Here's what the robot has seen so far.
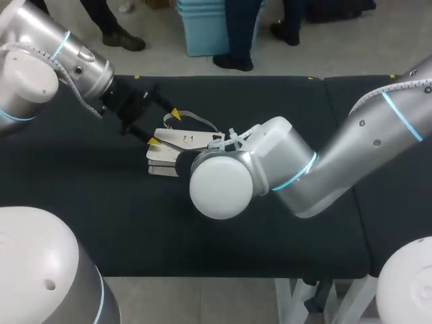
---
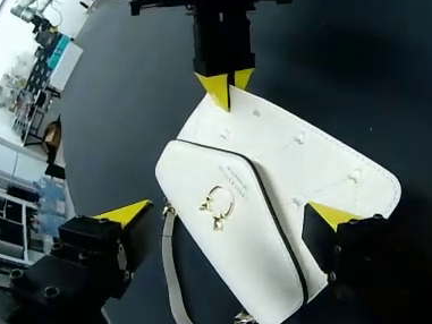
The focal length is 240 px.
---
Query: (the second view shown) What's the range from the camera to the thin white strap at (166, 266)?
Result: ~0.275 m
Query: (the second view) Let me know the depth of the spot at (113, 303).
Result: ~0.343 m
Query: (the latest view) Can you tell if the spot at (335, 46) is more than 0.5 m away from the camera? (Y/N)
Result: N
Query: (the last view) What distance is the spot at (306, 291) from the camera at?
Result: ~0.141 m
